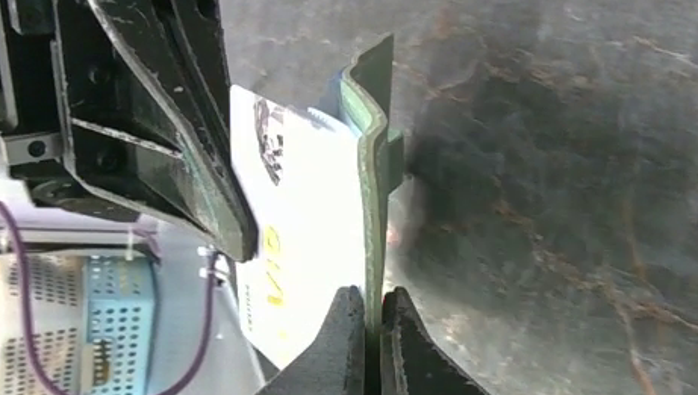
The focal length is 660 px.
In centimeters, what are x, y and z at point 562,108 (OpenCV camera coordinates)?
(6.5, -2.7, 19.6)

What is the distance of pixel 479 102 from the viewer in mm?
235

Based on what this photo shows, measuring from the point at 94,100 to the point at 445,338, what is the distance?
0.492 ft

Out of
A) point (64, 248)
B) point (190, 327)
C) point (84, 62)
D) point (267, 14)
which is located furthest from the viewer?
point (64, 248)

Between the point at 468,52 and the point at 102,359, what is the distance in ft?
2.419

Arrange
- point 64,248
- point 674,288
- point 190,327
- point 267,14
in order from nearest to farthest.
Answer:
point 674,288
point 267,14
point 190,327
point 64,248

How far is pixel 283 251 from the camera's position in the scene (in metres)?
0.181

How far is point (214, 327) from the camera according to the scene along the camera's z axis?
0.561m

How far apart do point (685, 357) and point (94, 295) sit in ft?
2.540

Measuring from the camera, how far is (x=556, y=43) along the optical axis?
7.85 inches

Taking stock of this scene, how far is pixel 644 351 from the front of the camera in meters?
0.162

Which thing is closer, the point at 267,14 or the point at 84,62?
the point at 84,62

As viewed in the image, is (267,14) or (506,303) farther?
(267,14)

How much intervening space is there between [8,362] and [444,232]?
0.738 metres

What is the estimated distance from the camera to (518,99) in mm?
215

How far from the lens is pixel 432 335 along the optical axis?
255mm

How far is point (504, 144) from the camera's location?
8.68 inches

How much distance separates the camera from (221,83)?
0.671ft

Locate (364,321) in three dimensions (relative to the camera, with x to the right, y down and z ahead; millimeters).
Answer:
(3, 23, 118)

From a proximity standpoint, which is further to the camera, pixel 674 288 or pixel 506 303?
pixel 506 303

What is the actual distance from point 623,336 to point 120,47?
6.38 inches

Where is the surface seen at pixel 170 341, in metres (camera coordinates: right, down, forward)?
(-0.204, 0.166, 0.756)

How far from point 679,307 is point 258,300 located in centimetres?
11.9
